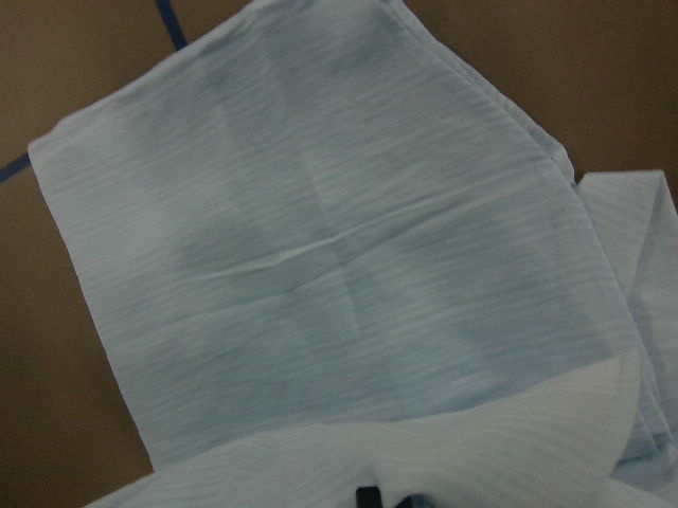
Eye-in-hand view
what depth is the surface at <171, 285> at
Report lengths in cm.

34.2 cm

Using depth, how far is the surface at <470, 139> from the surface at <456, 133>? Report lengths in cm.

0.9 cm

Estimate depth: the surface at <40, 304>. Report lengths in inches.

15.0 in

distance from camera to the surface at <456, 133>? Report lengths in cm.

28.7 cm

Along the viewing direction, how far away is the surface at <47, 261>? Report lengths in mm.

377 mm

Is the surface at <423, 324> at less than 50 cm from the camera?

yes

